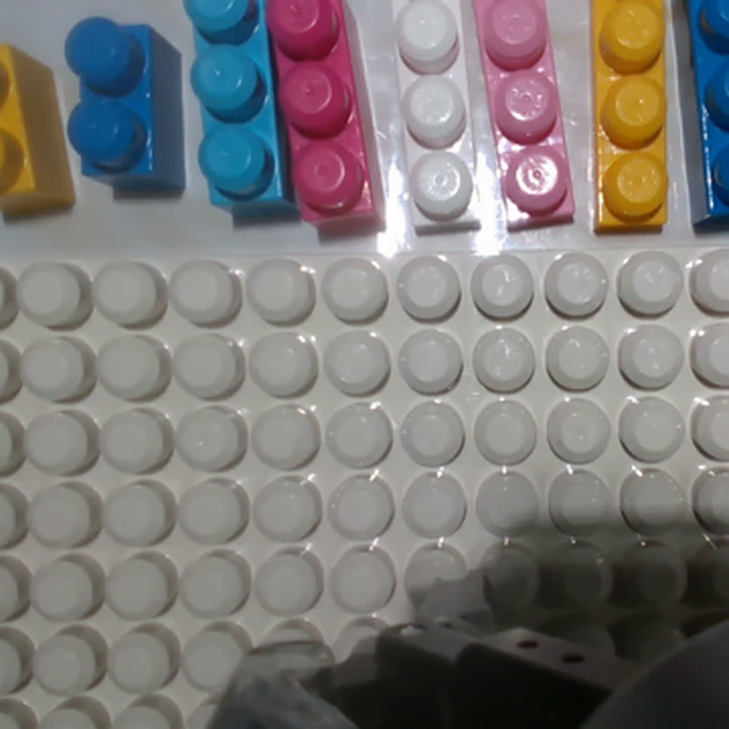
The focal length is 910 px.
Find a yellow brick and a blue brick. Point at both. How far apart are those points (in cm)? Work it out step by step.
Yellow brick: at (636, 71), depth: about 39.8 cm
Blue brick: at (128, 114), depth: about 37.7 cm
Difference in the image plane: about 21.3 cm
Depth difference = 39.8 - 37.7 = 2.1 cm
Total distance = sqrt(difference in the image plane^2 + depth difference^2) = sqrt(21.3^2 + 2.1^2) = 21.4 cm
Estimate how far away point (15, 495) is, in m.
0.394
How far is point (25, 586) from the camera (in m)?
0.395
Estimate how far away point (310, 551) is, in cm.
40.1
